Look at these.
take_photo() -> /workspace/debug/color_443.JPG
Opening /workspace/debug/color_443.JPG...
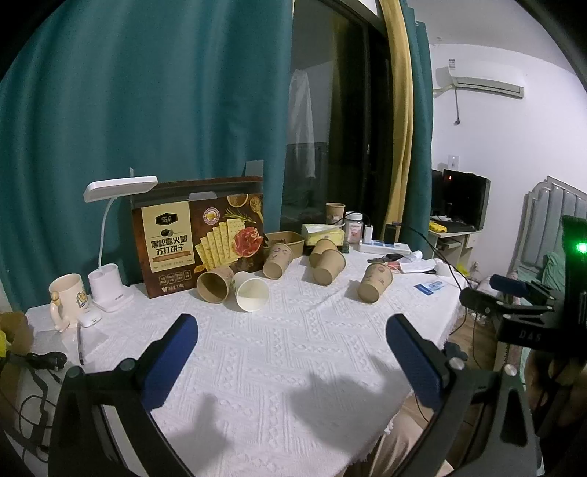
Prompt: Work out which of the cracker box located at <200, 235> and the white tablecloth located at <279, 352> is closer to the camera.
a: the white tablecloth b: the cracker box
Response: a

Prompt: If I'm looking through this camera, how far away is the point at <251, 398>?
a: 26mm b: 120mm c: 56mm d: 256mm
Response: d

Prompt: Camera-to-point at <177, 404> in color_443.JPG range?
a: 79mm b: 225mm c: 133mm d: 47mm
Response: b

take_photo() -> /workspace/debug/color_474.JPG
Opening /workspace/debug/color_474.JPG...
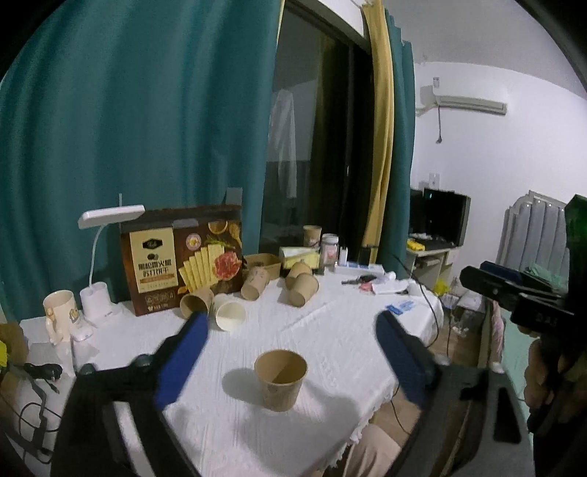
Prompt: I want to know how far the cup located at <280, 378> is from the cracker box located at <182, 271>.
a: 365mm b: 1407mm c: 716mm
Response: a

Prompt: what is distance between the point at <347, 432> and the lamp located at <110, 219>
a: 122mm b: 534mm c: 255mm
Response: b

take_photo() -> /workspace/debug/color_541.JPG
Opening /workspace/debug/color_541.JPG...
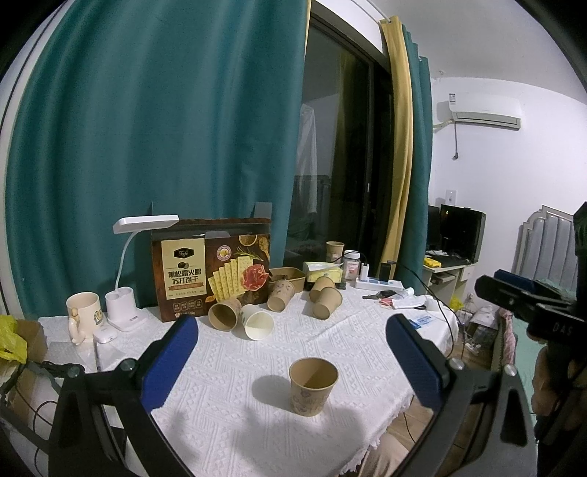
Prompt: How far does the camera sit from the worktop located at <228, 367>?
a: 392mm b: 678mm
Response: a

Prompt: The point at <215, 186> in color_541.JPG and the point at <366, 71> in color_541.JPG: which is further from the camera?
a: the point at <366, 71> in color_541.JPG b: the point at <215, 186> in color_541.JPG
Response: a

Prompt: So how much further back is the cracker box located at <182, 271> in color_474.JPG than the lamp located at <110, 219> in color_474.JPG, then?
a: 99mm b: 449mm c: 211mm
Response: c

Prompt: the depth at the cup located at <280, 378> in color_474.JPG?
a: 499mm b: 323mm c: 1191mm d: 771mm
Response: b

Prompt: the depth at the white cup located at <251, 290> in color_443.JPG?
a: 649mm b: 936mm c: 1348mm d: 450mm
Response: d

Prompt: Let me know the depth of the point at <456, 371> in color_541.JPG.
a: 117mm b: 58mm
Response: b

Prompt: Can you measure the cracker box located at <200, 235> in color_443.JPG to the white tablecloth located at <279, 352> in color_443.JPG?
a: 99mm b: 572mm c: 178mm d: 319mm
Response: d

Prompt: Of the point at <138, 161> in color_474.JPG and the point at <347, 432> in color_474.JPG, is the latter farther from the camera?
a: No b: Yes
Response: a

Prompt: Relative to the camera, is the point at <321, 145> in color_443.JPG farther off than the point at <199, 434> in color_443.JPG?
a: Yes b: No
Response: a

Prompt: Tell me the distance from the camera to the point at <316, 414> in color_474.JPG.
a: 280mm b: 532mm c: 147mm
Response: a

